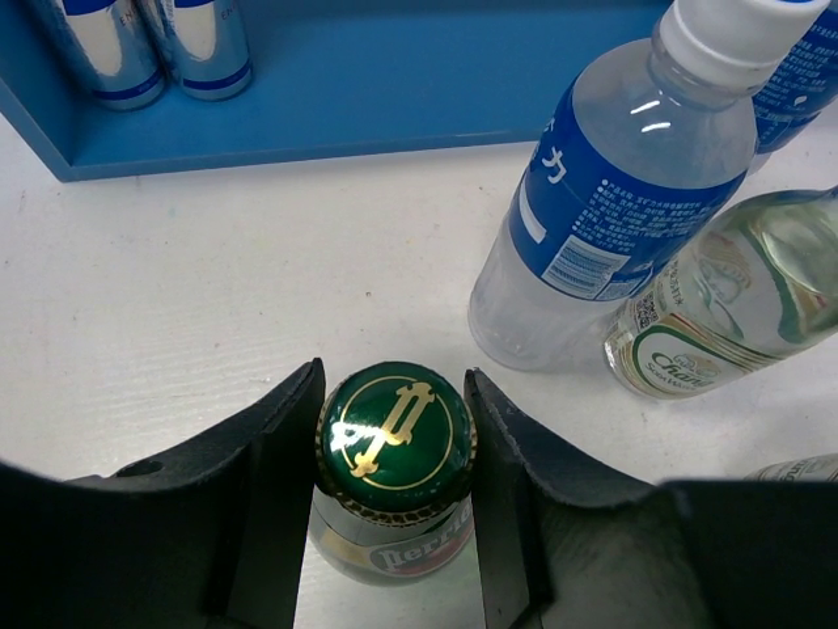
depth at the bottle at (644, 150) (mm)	143
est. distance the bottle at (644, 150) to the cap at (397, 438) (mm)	106
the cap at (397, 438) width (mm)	36
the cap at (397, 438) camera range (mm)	110
